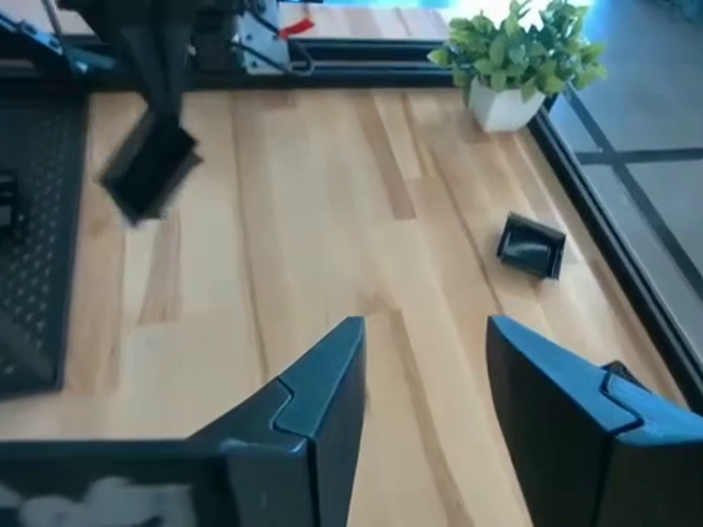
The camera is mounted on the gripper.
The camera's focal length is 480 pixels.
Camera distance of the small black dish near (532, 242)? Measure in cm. 47.3 centimetres
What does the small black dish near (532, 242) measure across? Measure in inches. 2.4 inches
